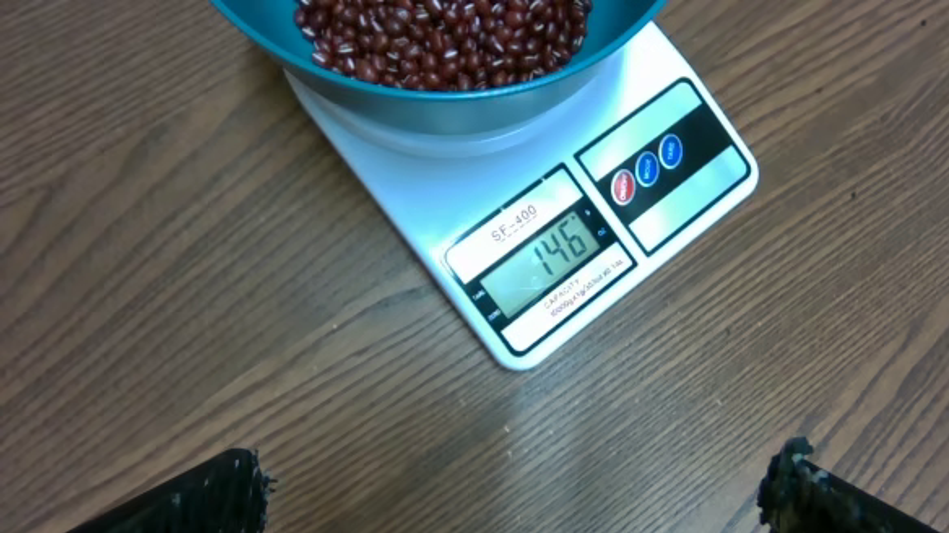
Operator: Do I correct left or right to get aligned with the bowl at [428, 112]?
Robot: Left
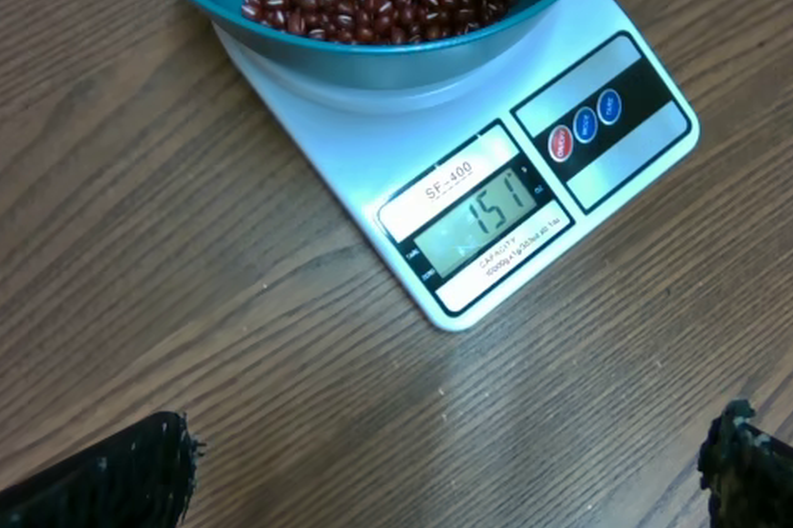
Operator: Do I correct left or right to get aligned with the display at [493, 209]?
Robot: Right
